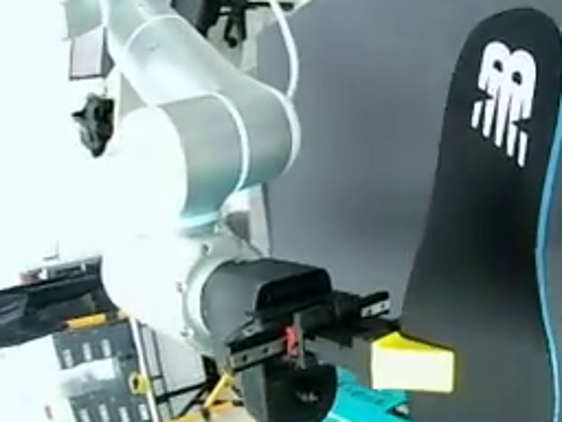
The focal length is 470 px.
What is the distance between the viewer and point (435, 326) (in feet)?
0.690

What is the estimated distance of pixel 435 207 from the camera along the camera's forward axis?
8.32 inches

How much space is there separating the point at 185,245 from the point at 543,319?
0.274 meters

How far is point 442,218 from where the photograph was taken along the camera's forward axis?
20.8 cm

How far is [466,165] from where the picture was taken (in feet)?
0.647

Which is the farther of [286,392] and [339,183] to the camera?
[339,183]

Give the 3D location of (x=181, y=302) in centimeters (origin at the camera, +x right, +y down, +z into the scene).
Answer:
(-7.7, 6.5, 33.9)

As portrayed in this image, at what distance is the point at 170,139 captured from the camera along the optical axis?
1.197ft

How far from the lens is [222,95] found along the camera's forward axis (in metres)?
0.409

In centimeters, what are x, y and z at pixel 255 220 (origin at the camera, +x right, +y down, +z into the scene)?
(-5.9, 2.2, 106.9)

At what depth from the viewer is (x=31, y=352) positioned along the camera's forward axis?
2.671m

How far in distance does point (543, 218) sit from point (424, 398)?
0.116 metres

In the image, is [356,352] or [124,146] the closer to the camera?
[356,352]

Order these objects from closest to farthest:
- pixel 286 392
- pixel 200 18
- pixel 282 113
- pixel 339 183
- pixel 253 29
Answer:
pixel 286 392 → pixel 282 113 → pixel 339 183 → pixel 200 18 → pixel 253 29

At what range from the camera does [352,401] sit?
2.122 ft

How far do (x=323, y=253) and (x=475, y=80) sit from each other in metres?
0.677

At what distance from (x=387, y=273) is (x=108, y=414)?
2462 millimetres

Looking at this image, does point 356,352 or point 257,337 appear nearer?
point 356,352

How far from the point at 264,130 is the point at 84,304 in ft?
7.298

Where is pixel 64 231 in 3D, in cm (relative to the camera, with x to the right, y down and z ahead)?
(-144.0, 9.5, 281.3)

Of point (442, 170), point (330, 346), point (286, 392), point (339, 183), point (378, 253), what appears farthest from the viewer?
point (339, 183)

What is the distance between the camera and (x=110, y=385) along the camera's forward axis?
2584 millimetres

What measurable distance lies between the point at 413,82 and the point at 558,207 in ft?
0.941
